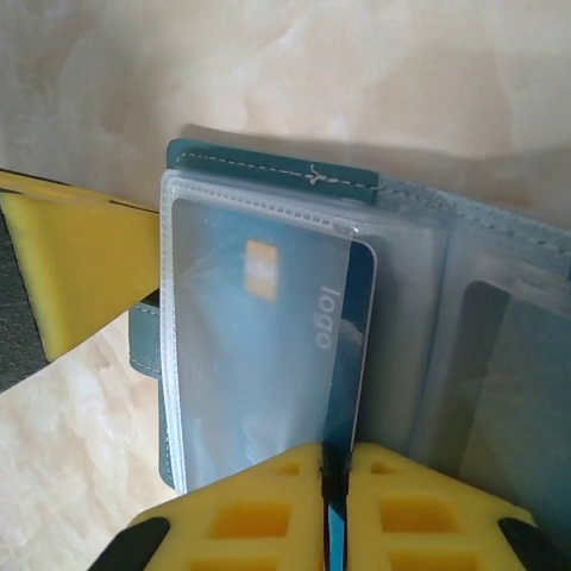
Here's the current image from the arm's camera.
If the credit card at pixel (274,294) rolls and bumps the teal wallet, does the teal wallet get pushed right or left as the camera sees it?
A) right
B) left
A

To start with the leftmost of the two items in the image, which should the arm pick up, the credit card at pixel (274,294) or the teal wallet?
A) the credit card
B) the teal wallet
A

